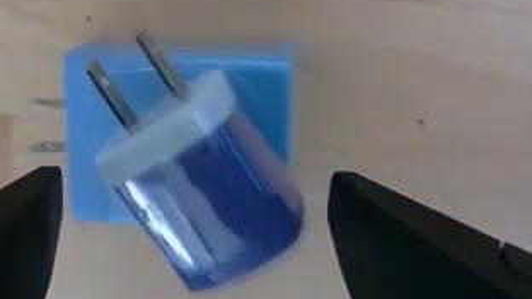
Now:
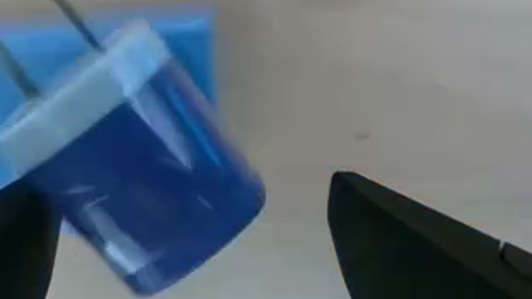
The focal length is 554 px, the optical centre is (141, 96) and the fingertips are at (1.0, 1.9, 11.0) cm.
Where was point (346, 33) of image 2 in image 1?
[416, 29]
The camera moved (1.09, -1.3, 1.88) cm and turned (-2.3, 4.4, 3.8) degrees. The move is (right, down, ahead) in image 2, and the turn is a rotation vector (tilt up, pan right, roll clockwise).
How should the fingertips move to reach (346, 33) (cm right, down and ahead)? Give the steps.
In image 1: (416, 29)
Lens distortion: small
Corrected for the turn = (416, 29) rotated by (2.3, -4.4, -3.8) degrees = (361, -7)
Shift in y = -7 − 33 = -40 px
Pixels from centre = -7 − 96 = -103 px
Depth = (focal length × move down − pixels from centre × move ahead) / shift = (554 × (-1.3) − (-103) × 1.88) / (-40) = (-720.2 − (-193.64)) / (-40) = -526.56 / (-40) = 13.2 cm
Right of the camera = (x − centre x) × depth / focal length = (346 − 141) × 13.2 / 554 = 4.9 cm
Down from the camera = (y − centre y) × depth / focal length = (33 − 96) × 13.2 / 554 = -1.5 cm
Offset = (right, down, depth) − fingertips = (4.9, -1.5, 13.2) − (1.0, 1.9, 11.0) = (3.9, -3.4, 2.2) cm
If I closed now, would that point be between the fingertips? no
